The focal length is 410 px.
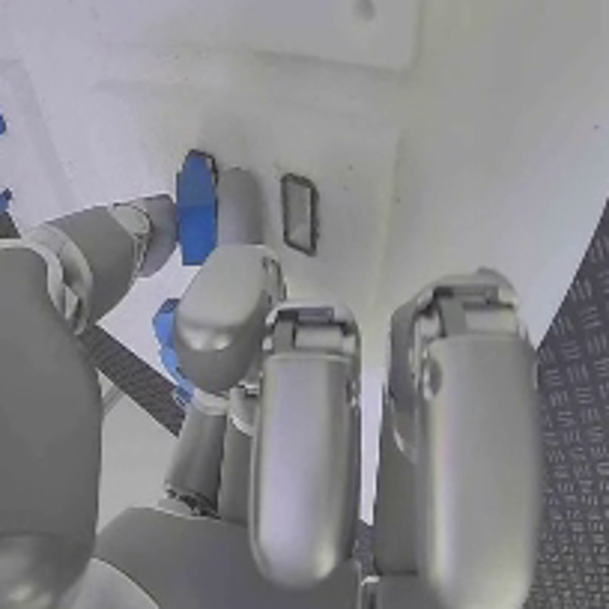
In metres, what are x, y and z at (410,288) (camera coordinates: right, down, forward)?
(0.032, -0.004, 0.125)

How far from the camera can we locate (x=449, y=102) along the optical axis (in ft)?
0.289

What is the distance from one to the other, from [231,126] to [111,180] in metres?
0.084

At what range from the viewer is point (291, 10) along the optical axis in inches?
3.31

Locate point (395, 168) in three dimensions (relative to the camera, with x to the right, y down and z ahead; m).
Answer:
(0.024, -0.027, 0.104)

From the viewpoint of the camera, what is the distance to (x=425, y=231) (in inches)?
4.37

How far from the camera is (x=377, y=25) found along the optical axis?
79mm

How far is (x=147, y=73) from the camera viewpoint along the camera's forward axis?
0.119 m

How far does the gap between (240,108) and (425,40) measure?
0.054m

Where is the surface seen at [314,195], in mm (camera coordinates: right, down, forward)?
(4, -24, 115)

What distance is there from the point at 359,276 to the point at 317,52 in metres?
0.057

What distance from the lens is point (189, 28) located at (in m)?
0.098

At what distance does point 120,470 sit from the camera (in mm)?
861

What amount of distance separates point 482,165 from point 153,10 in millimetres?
92

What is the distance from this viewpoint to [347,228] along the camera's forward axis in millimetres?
118

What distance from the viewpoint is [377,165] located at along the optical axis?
0.339ft

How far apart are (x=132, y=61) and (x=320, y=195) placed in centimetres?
7.3
